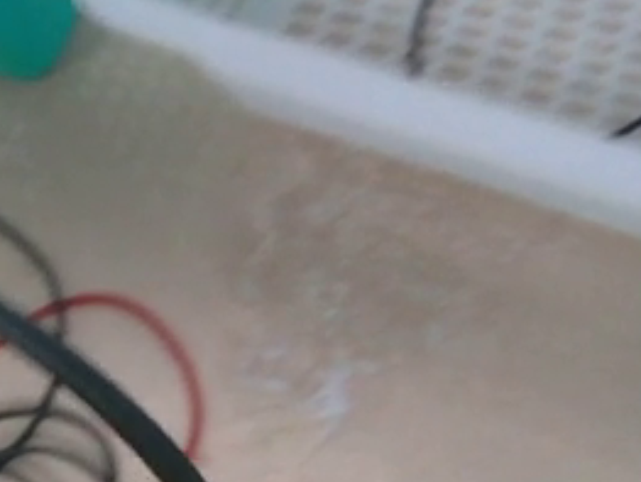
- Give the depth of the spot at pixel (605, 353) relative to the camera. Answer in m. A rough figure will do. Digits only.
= 0.34
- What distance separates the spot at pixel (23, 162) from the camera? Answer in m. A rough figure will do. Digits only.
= 0.38
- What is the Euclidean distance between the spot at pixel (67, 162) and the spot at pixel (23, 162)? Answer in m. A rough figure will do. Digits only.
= 0.02
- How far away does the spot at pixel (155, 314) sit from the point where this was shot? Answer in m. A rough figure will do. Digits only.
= 0.35
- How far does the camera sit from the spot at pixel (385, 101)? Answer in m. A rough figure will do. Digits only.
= 0.26
